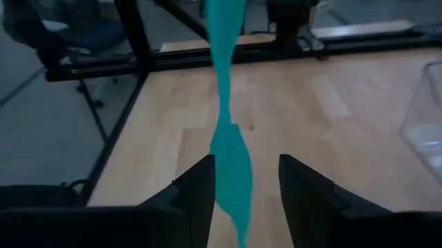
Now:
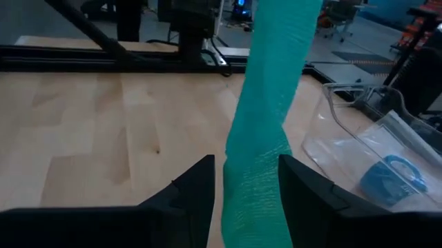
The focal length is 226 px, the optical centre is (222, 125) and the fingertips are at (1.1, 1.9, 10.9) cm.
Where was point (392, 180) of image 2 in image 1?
out of view
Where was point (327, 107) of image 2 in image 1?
[428, 87]
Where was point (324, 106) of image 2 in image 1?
[425, 86]
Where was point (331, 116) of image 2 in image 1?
[431, 98]
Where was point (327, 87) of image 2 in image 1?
[428, 65]
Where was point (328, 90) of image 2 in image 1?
[429, 68]
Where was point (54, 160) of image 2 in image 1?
[184, 131]
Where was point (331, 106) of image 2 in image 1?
[432, 86]
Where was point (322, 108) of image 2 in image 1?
[423, 88]
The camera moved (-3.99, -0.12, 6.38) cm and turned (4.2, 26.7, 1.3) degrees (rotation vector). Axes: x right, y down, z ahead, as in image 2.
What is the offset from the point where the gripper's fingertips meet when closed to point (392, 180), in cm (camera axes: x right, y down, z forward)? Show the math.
In image 1: out of view, so can't triangulate
Depth by eye ≈ 28.0 cm
Right of the camera ≈ 21.4 cm
Down from the camera ≈ 6.9 cm
Offset = (right, down, depth) − fingertips = (21.4, 6.9, 28.0) − (1.1, 1.9, 10.9) = (20.3, 5.0, 17.1) cm
Would the fingertips close on that exact spot? no
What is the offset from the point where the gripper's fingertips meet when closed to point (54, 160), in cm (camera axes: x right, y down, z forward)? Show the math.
In image 1: (184, 131)
Lens distortion: small
With the camera's turn undone = (184, 131) rotated by (-4.2, -26.7, -1.3) degrees = (56, 154)
Shift in y = 154 − 160 = -6 px, too small to triangulate
Depth by eye ≈ 26.9 cm
Right of the camera ≈ -20.4 cm
Down from the camera ≈ 4.2 cm
Offset = (right, down, depth) − fingertips = (-20.4, 4.2, 26.9) − (1.1, 1.9, 10.9) = (-21.5, 2.3, 16.0) cm
Would the fingertips close on that exact spot? no
